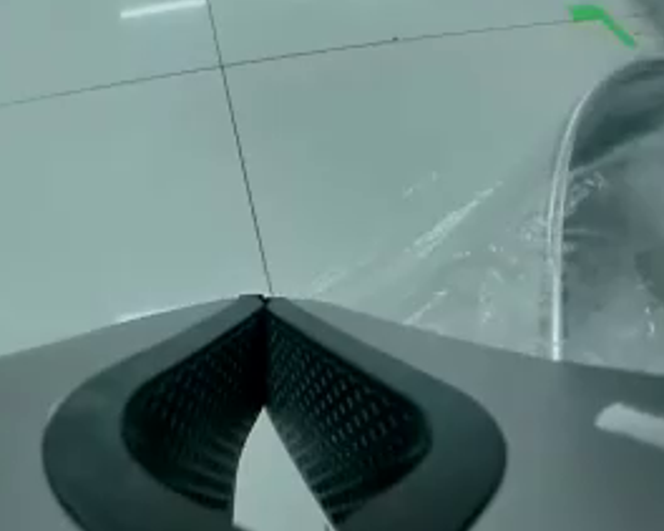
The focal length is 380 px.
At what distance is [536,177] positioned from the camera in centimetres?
48.2

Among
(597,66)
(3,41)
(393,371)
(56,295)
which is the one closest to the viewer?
(393,371)

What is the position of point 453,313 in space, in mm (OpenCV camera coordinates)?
(124, 52, 412)

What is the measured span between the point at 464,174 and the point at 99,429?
1.558 ft

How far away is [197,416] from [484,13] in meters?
0.770

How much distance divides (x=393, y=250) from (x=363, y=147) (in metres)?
0.134

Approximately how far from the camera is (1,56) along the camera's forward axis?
40.4 cm

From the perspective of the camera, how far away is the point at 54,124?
39.1 cm

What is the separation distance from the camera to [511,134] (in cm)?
50.1

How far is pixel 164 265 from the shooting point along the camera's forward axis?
0.374m

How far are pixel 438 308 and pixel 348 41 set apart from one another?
15.79 inches

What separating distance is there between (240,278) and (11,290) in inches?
9.69

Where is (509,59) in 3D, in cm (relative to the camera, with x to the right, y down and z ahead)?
(31.2, -31.7, 55.8)

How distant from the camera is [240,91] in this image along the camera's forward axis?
45.5cm

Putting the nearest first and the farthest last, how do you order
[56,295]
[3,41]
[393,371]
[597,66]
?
[393,371] < [56,295] < [3,41] < [597,66]

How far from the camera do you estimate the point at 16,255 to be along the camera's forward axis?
34.1 centimetres

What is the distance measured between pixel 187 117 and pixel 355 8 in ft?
1.179

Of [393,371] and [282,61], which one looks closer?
[393,371]

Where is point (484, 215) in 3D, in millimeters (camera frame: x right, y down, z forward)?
(180, -51, 451)

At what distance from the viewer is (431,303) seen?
0.411 m

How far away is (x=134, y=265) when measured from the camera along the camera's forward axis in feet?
1.206

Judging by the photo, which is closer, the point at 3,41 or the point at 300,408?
the point at 300,408

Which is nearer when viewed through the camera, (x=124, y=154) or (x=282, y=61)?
(x=124, y=154)
